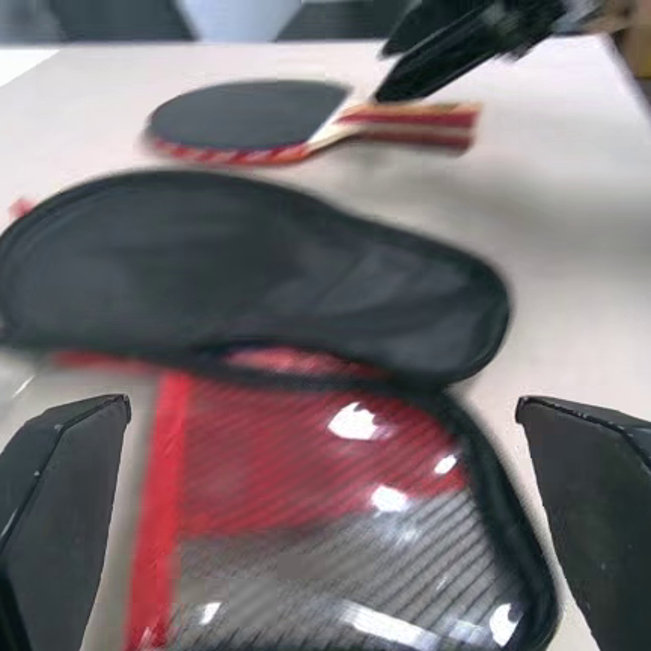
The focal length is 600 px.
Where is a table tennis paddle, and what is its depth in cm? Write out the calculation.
Position in the image: (249, 121)
Edge pixels: (149, 122), (475, 122)
Size in the image = 475 - 149 = 326 px
Actual size ≈ 24.8 cm
Distance = focal length × actual size / size in the image = 600 × 24.8 / 326 = 45.6 cm
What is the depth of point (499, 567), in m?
0.178
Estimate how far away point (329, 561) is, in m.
0.177
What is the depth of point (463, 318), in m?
0.261
